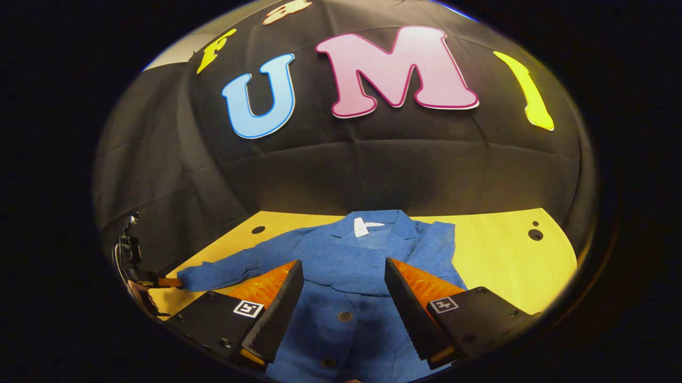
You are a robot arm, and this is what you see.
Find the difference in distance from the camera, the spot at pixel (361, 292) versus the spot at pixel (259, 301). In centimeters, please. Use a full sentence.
Relative to the spot at pixel (259, 301), the spot at pixel (361, 292) is further back by 15.5cm.
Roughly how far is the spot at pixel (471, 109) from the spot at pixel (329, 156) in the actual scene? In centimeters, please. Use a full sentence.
A string stretched from the spot at pixel (471, 109) to the spot at pixel (329, 156) would measure 39.9cm.
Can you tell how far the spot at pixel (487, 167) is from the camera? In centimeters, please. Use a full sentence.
The distance between the lens and the spot at pixel (487, 167) is 30.9cm.
